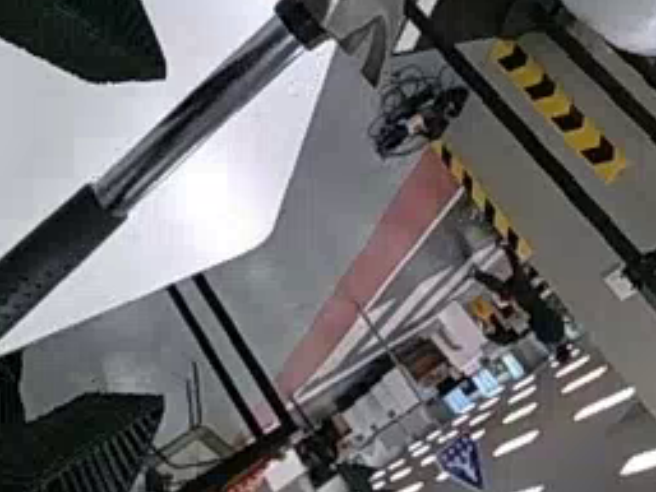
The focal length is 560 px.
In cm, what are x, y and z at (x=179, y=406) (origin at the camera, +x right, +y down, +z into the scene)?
(-116.2, 127.5, 450.1)

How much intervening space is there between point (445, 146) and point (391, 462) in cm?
863.3

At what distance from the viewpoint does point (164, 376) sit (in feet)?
12.440

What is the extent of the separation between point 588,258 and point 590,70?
823 mm

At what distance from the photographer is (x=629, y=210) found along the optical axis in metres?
2.249

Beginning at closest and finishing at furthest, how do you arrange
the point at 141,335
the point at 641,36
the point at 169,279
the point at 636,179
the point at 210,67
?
1. the point at 210,67
2. the point at 169,279
3. the point at 641,36
4. the point at 636,179
5. the point at 141,335

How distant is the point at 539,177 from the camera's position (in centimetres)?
247.2

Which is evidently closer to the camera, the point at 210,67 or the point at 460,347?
the point at 210,67

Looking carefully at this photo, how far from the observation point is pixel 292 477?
32.624 feet

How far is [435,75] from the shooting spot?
2368 mm

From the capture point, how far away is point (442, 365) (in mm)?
10060

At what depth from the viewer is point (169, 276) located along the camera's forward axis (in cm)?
76.6

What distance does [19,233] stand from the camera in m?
0.520

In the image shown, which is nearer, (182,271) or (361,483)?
(182,271)

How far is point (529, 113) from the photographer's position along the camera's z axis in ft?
7.971

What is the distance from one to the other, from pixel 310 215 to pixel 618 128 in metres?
1.590

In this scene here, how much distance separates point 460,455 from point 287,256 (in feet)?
10.245

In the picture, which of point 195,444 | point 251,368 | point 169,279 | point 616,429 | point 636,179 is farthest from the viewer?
point 616,429

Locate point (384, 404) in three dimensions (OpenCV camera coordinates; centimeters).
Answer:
(104.7, 290.8, 1016.3)

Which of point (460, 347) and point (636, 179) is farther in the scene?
point (460, 347)

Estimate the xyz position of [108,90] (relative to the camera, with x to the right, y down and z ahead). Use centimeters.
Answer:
(-16.9, -12.1, 43.9)

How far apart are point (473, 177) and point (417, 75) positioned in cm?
69.9

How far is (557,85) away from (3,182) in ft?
7.808
